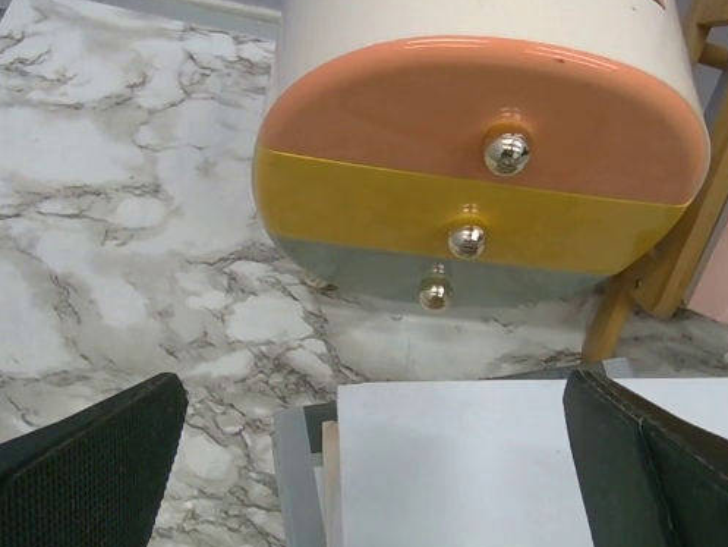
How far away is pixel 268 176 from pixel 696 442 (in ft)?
0.850

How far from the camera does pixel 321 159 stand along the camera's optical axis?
0.305 m

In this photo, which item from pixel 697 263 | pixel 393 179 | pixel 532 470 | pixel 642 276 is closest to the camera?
pixel 532 470

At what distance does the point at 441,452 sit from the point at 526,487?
0.095ft

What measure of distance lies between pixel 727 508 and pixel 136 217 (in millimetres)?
459

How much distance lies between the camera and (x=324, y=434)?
234mm

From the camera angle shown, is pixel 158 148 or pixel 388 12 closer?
pixel 388 12

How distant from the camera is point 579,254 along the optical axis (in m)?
0.366

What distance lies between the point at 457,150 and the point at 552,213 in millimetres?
73

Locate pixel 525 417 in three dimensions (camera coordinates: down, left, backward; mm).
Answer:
(47, -53, -204)

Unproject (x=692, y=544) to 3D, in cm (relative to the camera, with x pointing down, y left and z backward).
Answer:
(3.7, -4.5, -8.3)

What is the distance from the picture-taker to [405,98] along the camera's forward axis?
267 mm

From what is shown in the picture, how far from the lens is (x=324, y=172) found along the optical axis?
1.028 feet

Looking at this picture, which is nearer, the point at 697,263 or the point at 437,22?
the point at 437,22

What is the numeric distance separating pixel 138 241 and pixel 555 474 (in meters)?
0.362

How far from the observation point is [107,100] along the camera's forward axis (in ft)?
1.697

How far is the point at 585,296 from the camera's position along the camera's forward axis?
488mm

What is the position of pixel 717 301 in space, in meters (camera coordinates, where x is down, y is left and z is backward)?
(0.015, -0.193, -0.333)

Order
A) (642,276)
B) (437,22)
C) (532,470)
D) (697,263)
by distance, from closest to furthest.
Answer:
(532,470) → (437,22) → (697,263) → (642,276)

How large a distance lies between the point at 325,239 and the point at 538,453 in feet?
0.663

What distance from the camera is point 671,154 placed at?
28.4cm

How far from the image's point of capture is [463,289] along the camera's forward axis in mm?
420

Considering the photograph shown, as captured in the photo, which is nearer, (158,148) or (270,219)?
(270,219)
